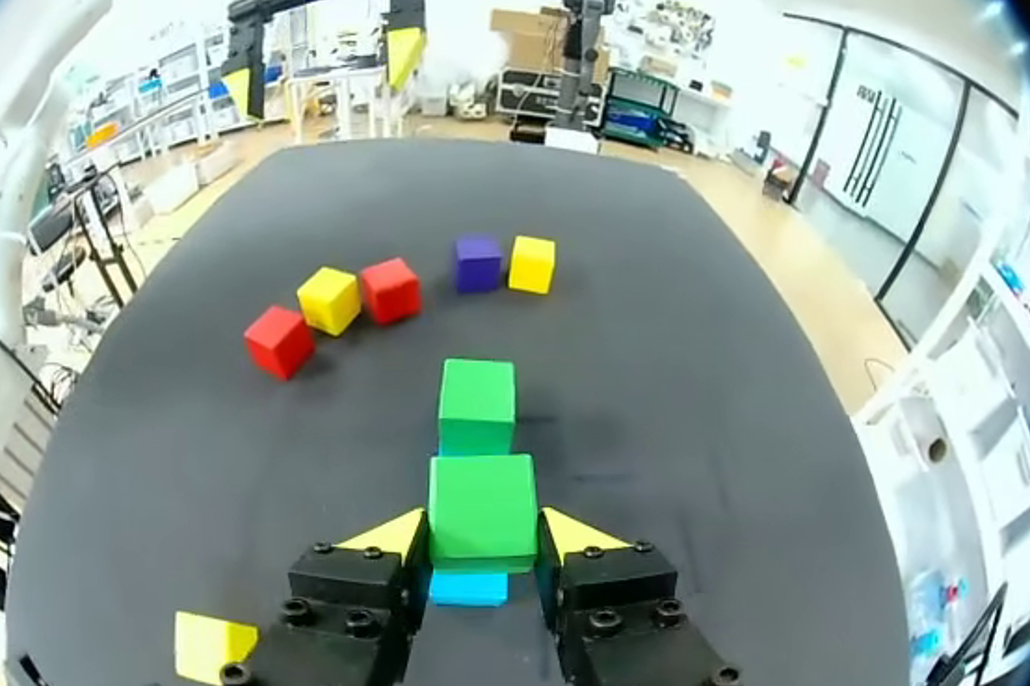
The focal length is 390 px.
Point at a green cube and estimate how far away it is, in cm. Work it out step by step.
Location: (478, 385)
Edge pixels: (439, 407), (514, 407)
Apparent size = 514 - 439 = 75 px
Physical size ≈ 2.9 cm
Distance from the camera = focal length · physical size / apparent size = 390 · 2.9 / 75 = 15.1 cm
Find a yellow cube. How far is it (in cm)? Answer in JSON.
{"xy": [330, 300], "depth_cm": 22.9}
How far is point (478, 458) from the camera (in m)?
0.110
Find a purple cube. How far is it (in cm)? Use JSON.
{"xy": [478, 253], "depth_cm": 27.1}
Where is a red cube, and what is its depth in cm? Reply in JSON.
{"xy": [281, 343], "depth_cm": 20.5}
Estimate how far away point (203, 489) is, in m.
0.168
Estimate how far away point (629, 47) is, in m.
2.820
